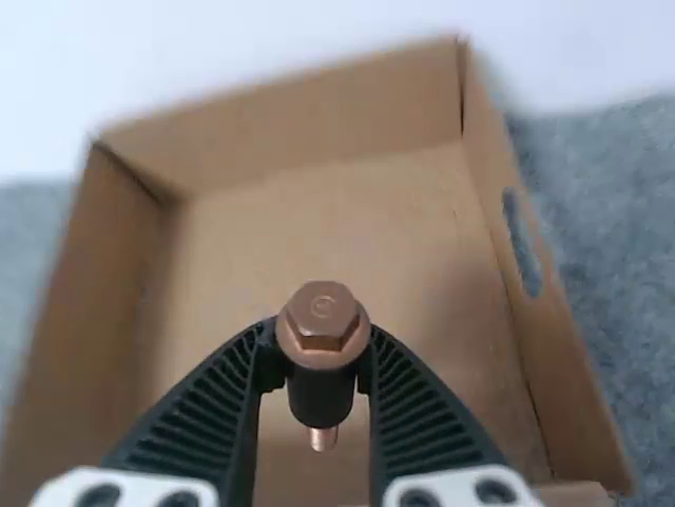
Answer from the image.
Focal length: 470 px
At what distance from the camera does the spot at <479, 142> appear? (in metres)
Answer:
approximately 0.234 m
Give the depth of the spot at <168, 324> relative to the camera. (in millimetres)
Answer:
approximately 251 mm
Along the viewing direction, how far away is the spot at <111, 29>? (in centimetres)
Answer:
approximately 25.1 cm
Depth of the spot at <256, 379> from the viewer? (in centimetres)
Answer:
approximately 10.9 cm
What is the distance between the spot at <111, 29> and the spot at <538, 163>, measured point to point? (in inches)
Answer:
approximately 9.3 in
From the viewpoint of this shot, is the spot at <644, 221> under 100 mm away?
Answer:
nope
